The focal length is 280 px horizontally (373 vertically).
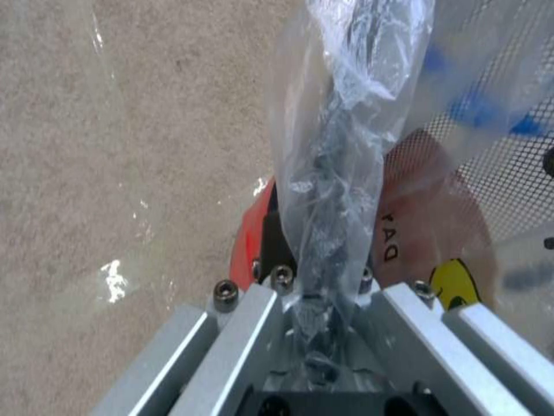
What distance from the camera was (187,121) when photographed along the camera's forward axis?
47.2cm

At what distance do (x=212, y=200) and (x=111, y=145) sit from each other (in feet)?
0.55

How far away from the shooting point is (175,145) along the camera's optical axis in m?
0.46

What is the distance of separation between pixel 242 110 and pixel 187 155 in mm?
113

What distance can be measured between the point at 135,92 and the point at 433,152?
0.44 meters

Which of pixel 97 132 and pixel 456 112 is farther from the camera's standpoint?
pixel 97 132

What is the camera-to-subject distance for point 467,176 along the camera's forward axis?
201mm

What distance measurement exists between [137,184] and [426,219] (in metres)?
0.40

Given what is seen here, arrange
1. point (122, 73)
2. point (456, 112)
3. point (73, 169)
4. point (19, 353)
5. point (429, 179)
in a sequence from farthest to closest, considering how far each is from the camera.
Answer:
1. point (122, 73)
2. point (73, 169)
3. point (19, 353)
4. point (429, 179)
5. point (456, 112)

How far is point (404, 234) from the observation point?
230 mm

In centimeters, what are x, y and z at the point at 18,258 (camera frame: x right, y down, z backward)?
(-35.3, 5.1, -38.2)

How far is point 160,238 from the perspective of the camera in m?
0.43

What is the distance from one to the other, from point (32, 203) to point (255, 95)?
0.36 metres

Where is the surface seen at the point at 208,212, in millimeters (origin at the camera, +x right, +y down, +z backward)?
(-110, 5, -454)

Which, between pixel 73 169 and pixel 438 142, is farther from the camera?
pixel 73 169

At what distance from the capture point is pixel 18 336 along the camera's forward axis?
36.7 centimetres

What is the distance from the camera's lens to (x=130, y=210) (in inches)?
16.78

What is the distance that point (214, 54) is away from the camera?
0.51 m

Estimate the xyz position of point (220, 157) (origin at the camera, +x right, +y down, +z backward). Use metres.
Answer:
(-0.094, -0.064, -0.475)

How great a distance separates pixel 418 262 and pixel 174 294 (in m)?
0.34

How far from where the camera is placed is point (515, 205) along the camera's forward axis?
0.605ft

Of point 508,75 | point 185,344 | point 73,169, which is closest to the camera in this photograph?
point 185,344

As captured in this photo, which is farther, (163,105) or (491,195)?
(163,105)
